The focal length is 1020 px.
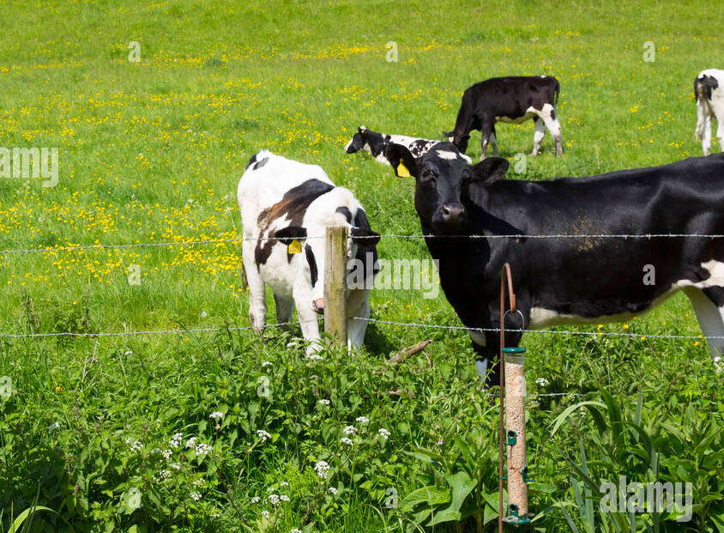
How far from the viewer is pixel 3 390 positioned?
6.10m

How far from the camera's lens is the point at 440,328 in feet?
28.1

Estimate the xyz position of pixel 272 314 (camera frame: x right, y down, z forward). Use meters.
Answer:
(-0.87, 0.47, 9.86)

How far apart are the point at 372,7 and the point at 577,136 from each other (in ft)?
58.6

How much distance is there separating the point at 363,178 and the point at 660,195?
7.58 m

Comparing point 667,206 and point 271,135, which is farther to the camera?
point 271,135

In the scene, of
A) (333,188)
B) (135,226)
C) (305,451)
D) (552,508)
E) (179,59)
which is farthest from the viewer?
(179,59)

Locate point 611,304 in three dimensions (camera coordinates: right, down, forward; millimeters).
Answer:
(1827, 277, 7396)

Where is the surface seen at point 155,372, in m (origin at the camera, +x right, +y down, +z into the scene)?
(-1.34, 0.69, 6.60)

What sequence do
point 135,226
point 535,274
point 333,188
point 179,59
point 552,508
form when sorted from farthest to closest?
1. point 179,59
2. point 135,226
3. point 333,188
4. point 535,274
5. point 552,508

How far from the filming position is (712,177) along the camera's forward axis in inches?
297

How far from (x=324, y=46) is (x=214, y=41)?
3.83 metres

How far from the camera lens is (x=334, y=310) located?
721cm

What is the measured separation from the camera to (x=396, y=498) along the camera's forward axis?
16.2ft

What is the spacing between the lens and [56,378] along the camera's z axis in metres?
6.86

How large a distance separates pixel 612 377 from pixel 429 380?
54.2 inches

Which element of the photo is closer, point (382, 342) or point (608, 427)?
point (608, 427)

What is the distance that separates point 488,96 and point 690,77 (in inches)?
241

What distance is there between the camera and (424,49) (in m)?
29.2

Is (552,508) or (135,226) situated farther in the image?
(135,226)

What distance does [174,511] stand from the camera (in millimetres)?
4958

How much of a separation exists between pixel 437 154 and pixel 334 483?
2831mm

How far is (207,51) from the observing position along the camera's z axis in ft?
101
